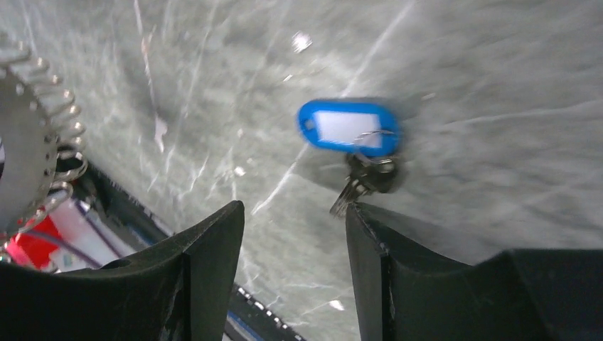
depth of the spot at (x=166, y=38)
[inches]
about 6.9 in
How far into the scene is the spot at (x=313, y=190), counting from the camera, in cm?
about 16.3 cm
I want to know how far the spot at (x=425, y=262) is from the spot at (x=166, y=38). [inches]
about 7.0 in
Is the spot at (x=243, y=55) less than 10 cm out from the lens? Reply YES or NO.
NO
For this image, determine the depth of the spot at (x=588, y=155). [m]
about 0.089 m
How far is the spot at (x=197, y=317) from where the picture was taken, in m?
about 0.086 m
